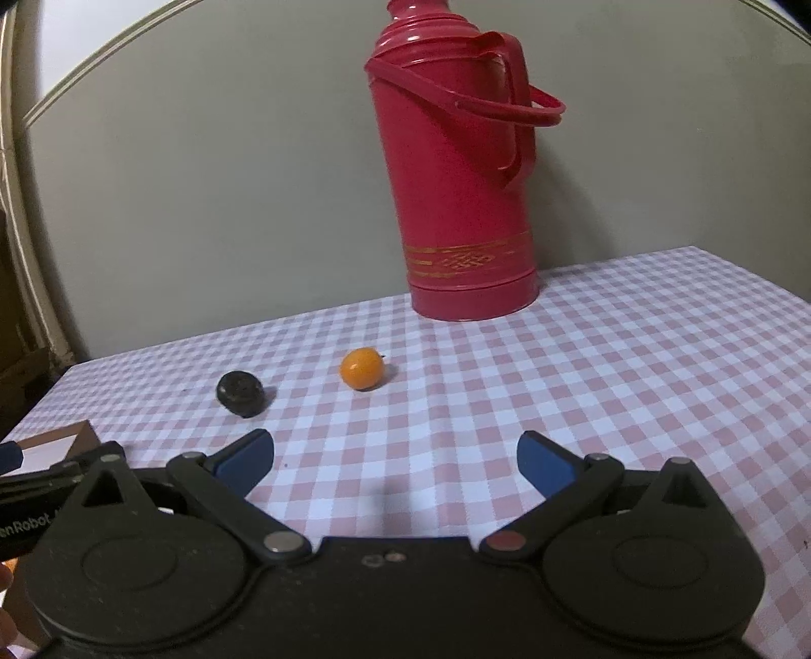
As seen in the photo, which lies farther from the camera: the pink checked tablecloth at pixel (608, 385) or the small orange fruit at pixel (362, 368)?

The small orange fruit

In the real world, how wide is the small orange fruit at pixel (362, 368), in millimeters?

38 millimeters

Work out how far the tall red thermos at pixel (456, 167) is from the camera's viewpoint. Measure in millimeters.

312 millimeters

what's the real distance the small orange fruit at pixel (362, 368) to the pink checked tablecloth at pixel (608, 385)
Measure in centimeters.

18.3 centimeters

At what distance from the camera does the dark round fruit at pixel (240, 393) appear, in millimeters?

286 millimeters

